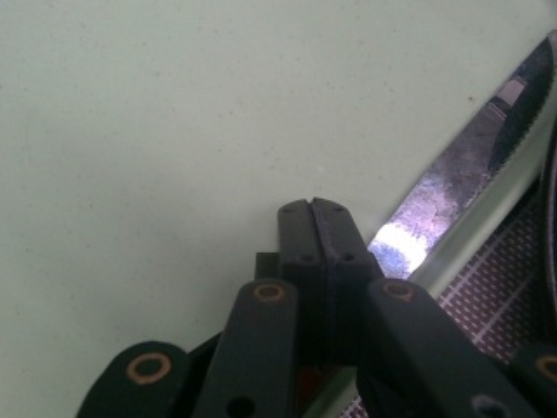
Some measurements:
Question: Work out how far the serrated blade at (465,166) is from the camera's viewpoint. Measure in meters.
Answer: I'd say 0.110 m.

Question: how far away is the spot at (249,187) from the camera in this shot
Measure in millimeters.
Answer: Around 117 mm.

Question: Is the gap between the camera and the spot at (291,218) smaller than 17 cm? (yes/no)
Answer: yes

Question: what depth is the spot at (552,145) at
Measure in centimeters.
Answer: Estimated at 8.9 cm.

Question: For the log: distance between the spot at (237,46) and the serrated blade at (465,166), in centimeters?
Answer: They're about 8.0 cm apart.

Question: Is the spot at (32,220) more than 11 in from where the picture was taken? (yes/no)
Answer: no

